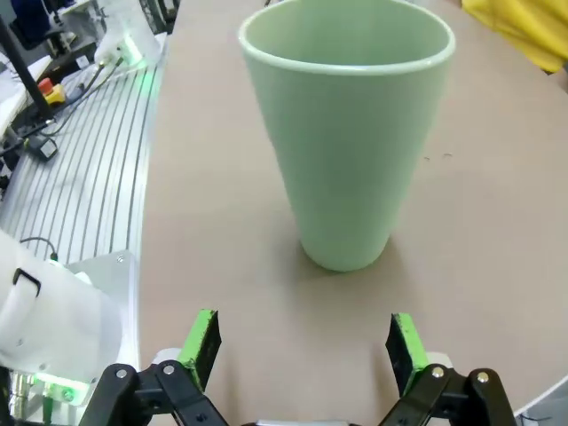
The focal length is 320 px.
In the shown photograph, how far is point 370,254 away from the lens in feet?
0.641

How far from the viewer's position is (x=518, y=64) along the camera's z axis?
279mm

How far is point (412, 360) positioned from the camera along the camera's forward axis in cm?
9.8

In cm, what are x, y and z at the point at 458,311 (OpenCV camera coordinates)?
(11.2, 5.5, 17.6)

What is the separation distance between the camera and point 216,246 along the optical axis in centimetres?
25.8

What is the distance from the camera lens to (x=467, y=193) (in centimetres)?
21.6

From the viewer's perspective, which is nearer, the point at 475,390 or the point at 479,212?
the point at 475,390

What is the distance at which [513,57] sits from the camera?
11.37 inches

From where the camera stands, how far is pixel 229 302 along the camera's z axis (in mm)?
228

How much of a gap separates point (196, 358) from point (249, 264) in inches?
5.51

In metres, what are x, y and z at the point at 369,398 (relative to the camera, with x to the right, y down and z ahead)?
(0.053, 0.103, 0.165)

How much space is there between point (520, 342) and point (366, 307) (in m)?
0.106

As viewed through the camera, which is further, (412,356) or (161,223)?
(161,223)

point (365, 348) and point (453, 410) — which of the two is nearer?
point (453, 410)

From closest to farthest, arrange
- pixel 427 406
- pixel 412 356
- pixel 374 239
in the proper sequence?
pixel 427 406 < pixel 412 356 < pixel 374 239

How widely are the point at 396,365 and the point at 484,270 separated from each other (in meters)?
0.114

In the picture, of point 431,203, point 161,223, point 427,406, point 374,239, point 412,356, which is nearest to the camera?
point 427,406

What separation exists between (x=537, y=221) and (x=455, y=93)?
0.518 ft

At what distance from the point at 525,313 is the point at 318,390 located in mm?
142

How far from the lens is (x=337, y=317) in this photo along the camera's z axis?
200 millimetres

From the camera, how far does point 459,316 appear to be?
6.83 inches

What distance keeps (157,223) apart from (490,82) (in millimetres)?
375

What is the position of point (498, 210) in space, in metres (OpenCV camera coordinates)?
(0.162, -0.009, 0.200)
